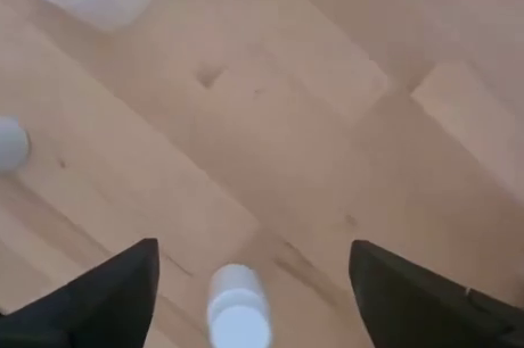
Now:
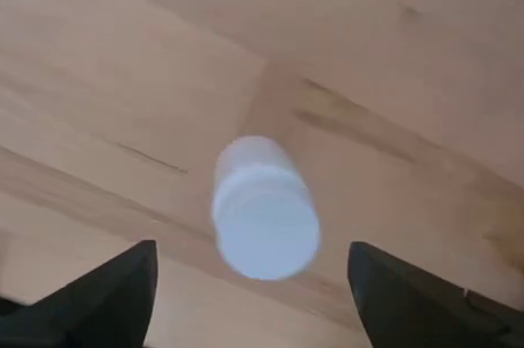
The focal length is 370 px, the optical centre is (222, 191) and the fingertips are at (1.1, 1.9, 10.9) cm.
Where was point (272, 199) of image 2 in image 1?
[250, 312]
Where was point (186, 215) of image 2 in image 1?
[189, 311]
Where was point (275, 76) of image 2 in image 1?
[264, 233]
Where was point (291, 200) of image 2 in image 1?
[255, 316]
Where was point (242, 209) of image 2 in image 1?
[227, 318]
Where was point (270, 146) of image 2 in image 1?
[251, 275]
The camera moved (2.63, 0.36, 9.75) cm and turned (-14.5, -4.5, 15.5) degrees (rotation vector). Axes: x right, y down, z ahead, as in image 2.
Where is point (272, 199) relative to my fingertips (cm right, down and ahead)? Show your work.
Match in image 1: (250, 312)
Lens distortion: small
Corrected for the turn = (250, 312) rotated by (14.5, 4.5, -15.5) degrees = (295, 201)
Parallax in x = 295 - 272 = 23 px
Pixels from centre = 295 - 222 = 73 px
Depth = (focal length × move right - pixels from centre × move ahead) / parallax = (370 × 2.63 - 73 × 9.75) / 23 = (973.1 - 711.75) / 23 = 261.35 / 23 = 11.4 cm
Right of the camera = (x - centre x) × depth / focal length = (272 - 222) × 11.4 / 370 = 1.5 cm
Down from the camera = (y - centre y) × depth / focal length = (199 - 191) × 11.4 / 370 = 0.2 cm
Offset = (right, down, depth) - fingertips = (1.5, 0.2, 11.4) - (1.1, 1.9, 10.9) = (0.4, -1.7, 0.5) cm
Between the fingers? maybe
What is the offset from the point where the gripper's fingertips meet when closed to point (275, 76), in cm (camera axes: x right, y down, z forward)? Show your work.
Match in image 1: (264, 233)
Lens distortion: small
Corrected for the turn = (264, 233) rotated by (14.5, 4.5, -15.5) degrees = (291, 123)
Parallax in y = 123 - 76 = 47 px
Pixels from centre = 123 - 191 = -68 px
Depth = (focal length × move down - pixels from centre × move ahead) / parallax = (370 × 0.36 - (-68) × 9.75) / 47 = (133.2 - (-663)) / 47 = 796.2 / 47 = 16.9 cm
Right of the camera = (x - centre x) × depth / focal length = (275 - 222) × 16.9 / 370 = 2.4 cm
Down from the camera = (y - centre y) × depth / focal length = (76 - 191) × 16.9 / 370 = -5.3 cm
Offset = (right, down, depth) - fingertips = (2.4, -5.3, 16.9) - (1.1, 1.9, 10.9) = (1.3, -7.2, 6.0) cm
Between the fingers? no
